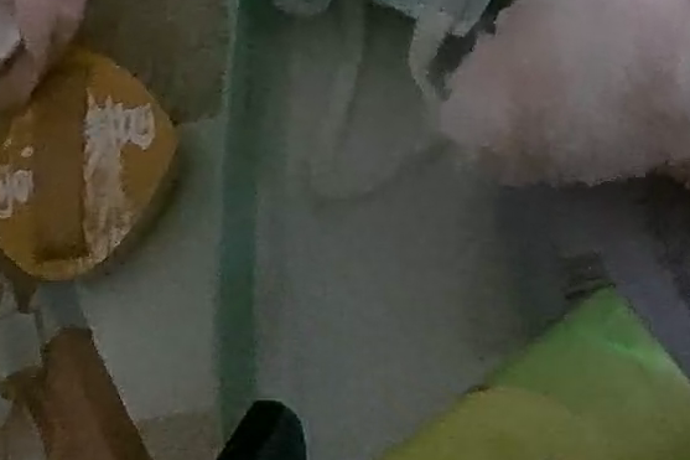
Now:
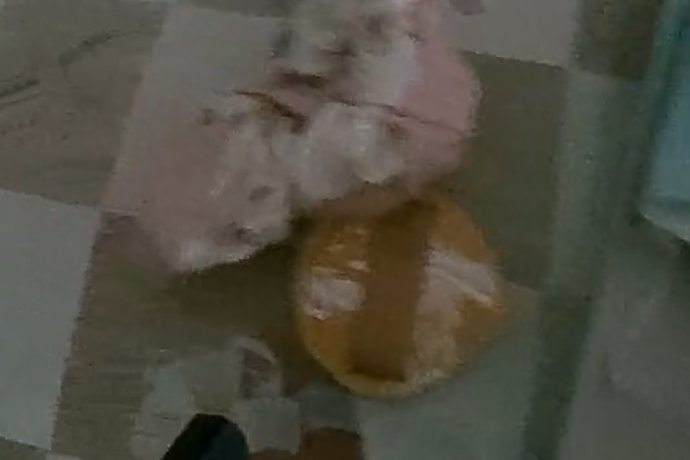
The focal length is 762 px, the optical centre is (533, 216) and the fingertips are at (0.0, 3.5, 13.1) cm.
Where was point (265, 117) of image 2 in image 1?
out of view
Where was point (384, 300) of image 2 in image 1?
[53, 177]
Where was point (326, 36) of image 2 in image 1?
out of view
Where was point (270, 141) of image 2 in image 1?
out of view
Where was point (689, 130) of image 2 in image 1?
out of view
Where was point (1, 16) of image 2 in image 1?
out of view
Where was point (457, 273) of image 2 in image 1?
[114, 123]
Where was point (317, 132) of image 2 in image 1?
out of view
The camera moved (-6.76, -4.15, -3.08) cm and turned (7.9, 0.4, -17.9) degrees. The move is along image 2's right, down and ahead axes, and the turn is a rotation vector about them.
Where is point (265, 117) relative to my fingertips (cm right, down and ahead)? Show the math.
Same point in image 1: out of view, so can't triangulate
Estimated depth: about 16.8 cm
Right of the camera: about -6.2 cm
Down from the camera: about -2.3 cm
Offset = (right, down, depth) - fingertips = (-6.2, -2.3, 16.8) - (0.0, 3.5, 13.1) = (-6.2, -5.8, 3.7) cm
Between the fingers? no
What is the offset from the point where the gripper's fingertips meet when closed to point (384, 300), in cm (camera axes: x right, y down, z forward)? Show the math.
Same point in image 1: (53, 177)
Lens distortion: too large to triangulate
Estimated depth: about 17.7 cm
Right of the camera = (x - centre x) * depth / focal length = (384 - 533) * 17.7 / 762 = -3.5 cm
Down from the camera = (y - centre y) * depth / focal length = (300 - 216) * 17.7 / 762 = 2.0 cm
Offset = (right, down, depth) - fingertips = (-3.5, 2.0, 17.7) - (0.0, 3.5, 13.1) = (-3.5, -1.5, 4.6) cm
Between the fingers? no
